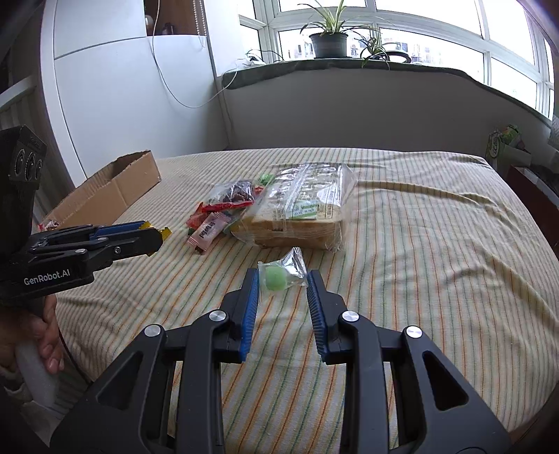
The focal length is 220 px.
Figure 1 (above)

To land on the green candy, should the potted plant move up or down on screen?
Down
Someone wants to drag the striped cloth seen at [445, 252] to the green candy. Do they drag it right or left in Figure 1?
Left
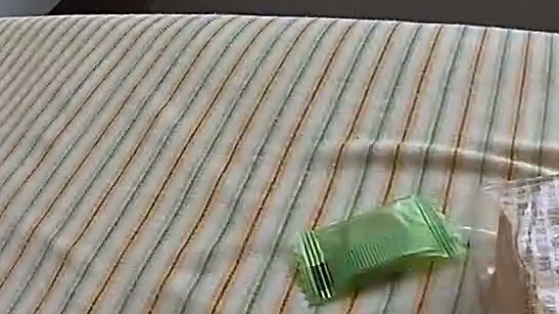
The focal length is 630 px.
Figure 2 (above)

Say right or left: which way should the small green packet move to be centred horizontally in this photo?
Left
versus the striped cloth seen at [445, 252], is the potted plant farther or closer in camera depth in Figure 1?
Farther
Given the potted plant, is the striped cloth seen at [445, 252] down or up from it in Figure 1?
Down
